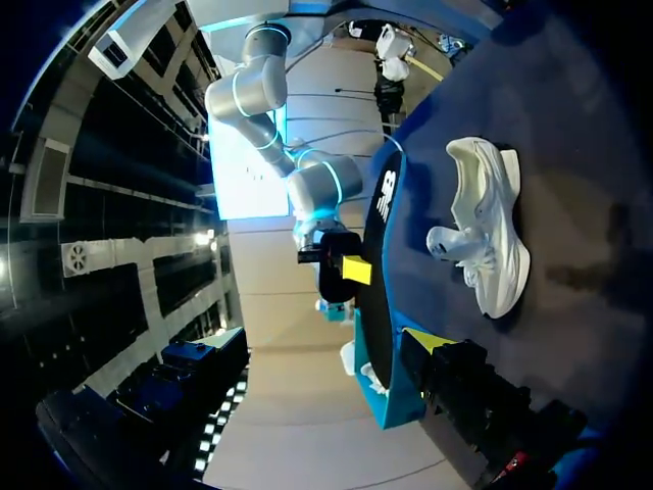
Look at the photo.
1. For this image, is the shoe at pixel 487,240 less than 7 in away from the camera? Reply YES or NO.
NO.
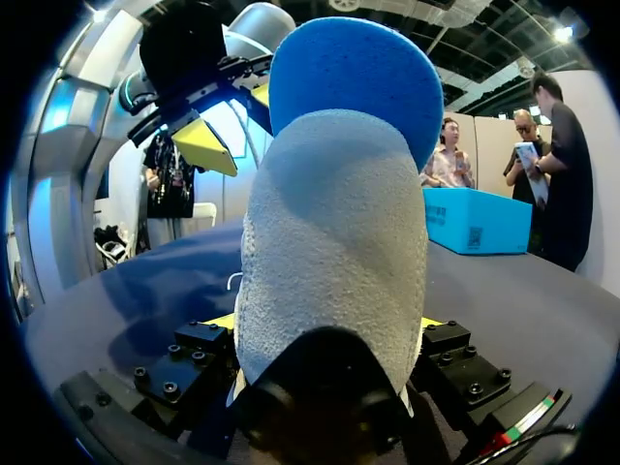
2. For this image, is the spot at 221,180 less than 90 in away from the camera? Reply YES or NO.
YES.
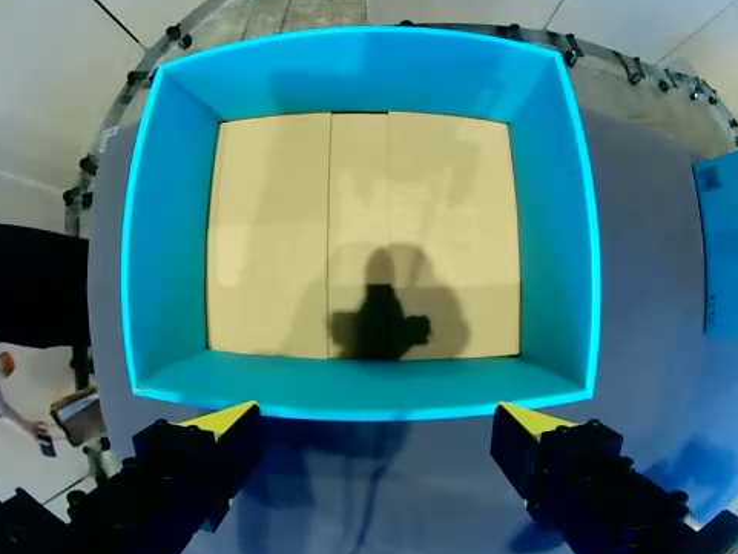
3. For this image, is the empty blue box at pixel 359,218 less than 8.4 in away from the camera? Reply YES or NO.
NO.
